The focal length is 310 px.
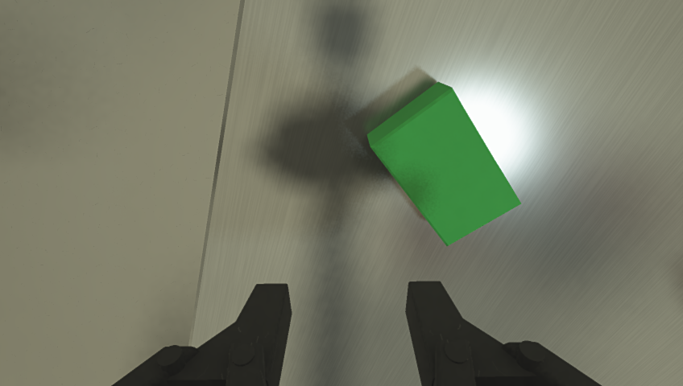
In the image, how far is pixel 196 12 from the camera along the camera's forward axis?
87.5cm

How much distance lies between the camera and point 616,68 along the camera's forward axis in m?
0.10

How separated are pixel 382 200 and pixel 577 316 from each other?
11.9cm

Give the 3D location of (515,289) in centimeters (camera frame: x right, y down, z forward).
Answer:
(8.2, 4.6, 14.6)

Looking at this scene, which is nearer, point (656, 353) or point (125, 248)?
point (656, 353)

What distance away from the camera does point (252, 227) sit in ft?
0.43

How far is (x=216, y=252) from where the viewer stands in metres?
0.14

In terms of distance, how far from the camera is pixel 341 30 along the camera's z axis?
98 mm

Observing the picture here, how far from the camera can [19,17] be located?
2.888 feet

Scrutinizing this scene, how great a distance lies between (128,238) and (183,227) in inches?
9.09

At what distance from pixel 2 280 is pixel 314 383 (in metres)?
1.83

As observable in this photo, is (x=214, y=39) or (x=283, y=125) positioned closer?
(x=283, y=125)

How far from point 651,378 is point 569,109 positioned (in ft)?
0.58

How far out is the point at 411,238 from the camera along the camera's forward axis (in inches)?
5.23

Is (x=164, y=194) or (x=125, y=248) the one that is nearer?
(x=164, y=194)

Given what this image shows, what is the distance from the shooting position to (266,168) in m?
0.12

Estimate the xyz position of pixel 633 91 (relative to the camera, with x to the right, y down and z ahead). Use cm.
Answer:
(10.0, -3.5, 10.6)
